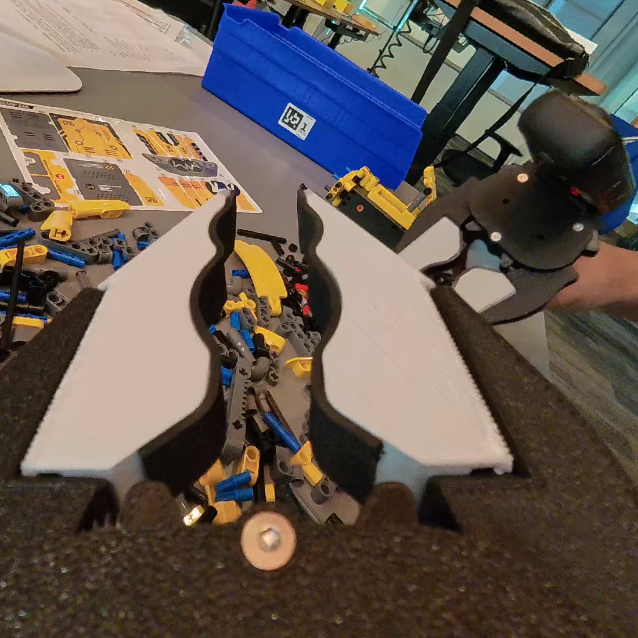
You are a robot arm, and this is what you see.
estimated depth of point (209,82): 0.543 metres
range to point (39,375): 0.074 metres
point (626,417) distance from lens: 2.600 metres
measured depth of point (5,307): 0.199 metres
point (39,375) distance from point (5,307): 0.159 metres
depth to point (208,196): 0.373 metres
